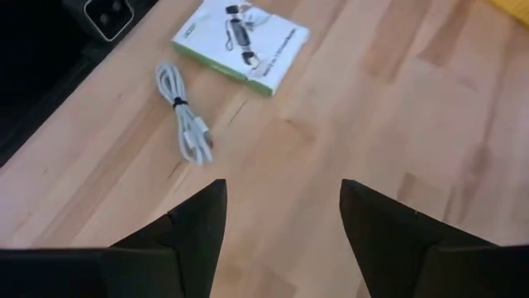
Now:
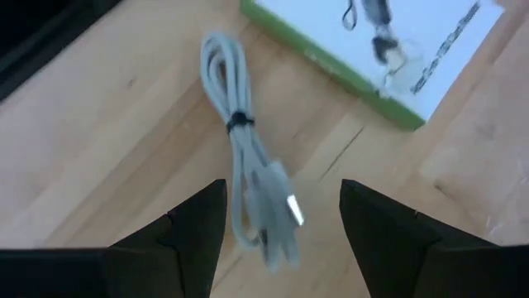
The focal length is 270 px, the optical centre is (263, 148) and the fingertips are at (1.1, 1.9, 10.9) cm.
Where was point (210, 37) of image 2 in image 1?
[159, 66]
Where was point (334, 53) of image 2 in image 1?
[223, 63]
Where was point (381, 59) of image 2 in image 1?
[247, 62]
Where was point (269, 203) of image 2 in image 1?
[195, 134]
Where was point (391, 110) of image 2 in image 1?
[255, 86]
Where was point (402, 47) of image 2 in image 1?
[257, 55]
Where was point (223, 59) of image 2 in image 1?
[167, 75]
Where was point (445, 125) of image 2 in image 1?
[288, 91]
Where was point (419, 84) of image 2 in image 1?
[267, 71]
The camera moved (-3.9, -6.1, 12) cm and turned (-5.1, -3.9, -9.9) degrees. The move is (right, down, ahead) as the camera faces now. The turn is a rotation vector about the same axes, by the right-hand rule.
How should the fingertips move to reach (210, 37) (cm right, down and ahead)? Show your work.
Match in image 1: (159, 66)
Lens distortion: small
With the camera's turn undone = (159, 66) rotated by (5.1, 3.9, 9.9) degrees = (194, 26)
Shift in x = 194 - 210 = -16 px
Pixels from centre = 194 - 263 = -69 px
Depth = (focal length * move right - pixels from centre * move ahead) / shift = (270 * (-3.9) - (-69) * 12) / (-16) = (-1053 - (-828)) / (-16) = -225 / (-16) = 14.1 cm
Right of the camera = (x - centre x) * depth / focal length = (210 - 263) * 14.1 / 270 = -2.8 cm
Down from the camera = (y - centre y) * depth / focal length = (37 - 148) * 14.1 / 270 = -5.8 cm
From the fingertips = (right, down, depth) - fingertips = (-2.8, -5.8, 14.1) - (1.1, 1.9, 10.9) = (-3.9, -7.7, 3.2) cm
Is that point where the fingertips would close? no
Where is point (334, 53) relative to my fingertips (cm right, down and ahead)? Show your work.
Match in image 1: (223, 63)
Lens distortion: small
With the camera's turn undone = (223, 63) rotated by (5.1, 3.9, 9.9) degrees = (258, 32)
Shift in x = 258 - 334 = -76 px
Pixels from centre = 258 - 263 = -5 px
Depth = (focal length * move right - pixels from centre * move ahead) / shift = (270 * (-3.9) - (-5) * 12) / (-76) = (-1053 - (-60)) / (-76) = -993 / (-76) = 13.1 cm
Right of the camera = (x - centre x) * depth / focal length = (334 - 263) * 13.1 / 270 = 3.4 cm
Down from the camera = (y - centre y) * depth / focal length = (53 - 148) * 13.1 / 270 = -4.6 cm
From the fingertips = (right, down, depth) - fingertips = (3.4, -4.6, 13.1) - (1.1, 1.9, 10.9) = (2.3, -6.5, 2.2) cm
Is that point where the fingertips would close? no
